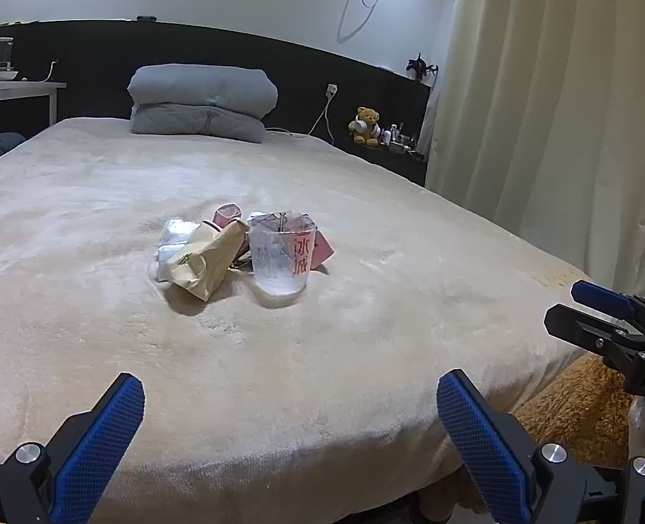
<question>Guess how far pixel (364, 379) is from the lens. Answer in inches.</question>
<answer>13.0 in</answer>
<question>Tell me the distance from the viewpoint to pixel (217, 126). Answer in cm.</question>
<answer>154.4 cm</answer>
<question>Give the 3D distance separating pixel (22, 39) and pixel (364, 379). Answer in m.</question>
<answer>2.329 m</answer>
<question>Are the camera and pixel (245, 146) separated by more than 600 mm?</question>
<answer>yep</answer>
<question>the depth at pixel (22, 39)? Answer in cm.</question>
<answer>122.4 cm</answer>
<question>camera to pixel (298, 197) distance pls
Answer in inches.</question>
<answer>30.2 in</answer>
